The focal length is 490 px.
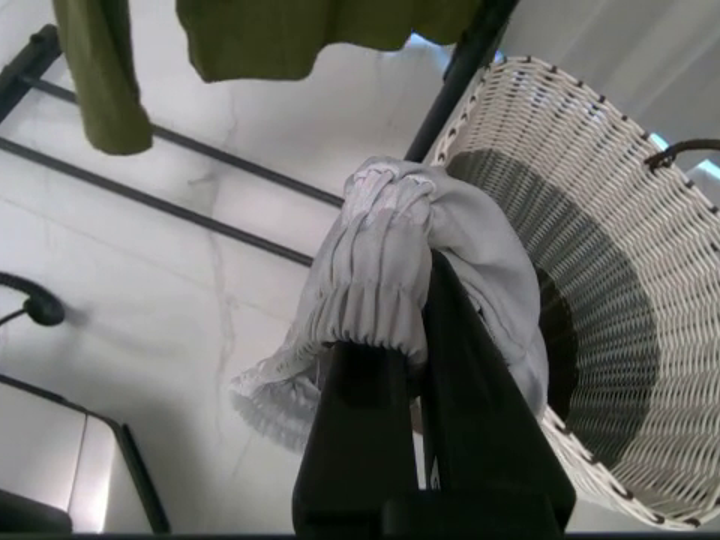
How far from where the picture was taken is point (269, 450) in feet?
2.524

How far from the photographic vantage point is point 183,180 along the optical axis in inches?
36.23

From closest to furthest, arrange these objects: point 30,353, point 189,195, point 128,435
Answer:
point 128,435
point 30,353
point 189,195

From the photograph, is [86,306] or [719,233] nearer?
[719,233]

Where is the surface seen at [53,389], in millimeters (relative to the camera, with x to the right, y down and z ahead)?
(-468, 182, 732)

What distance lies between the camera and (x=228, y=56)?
0.449 m

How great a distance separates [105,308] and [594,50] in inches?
45.18

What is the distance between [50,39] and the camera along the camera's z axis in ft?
3.050

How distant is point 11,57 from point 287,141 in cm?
55.7

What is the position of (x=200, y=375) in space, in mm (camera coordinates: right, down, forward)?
(-261, 173, 792)

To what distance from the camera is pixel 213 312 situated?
83.7 centimetres

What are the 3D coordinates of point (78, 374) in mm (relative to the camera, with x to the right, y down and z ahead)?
(-438, 163, 750)

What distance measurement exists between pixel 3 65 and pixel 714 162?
5.334ft

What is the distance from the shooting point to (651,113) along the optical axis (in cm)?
113.9

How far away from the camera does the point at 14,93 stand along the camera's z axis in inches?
35.03

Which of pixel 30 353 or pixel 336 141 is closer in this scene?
pixel 30 353

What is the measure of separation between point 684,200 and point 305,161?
679mm

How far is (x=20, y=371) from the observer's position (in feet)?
2.399

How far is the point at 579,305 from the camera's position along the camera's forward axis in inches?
30.34

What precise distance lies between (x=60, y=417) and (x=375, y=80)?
0.946 meters

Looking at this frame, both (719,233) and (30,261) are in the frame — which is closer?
(719,233)

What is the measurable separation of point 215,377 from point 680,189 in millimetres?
708

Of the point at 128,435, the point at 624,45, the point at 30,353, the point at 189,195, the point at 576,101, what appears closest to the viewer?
the point at 128,435
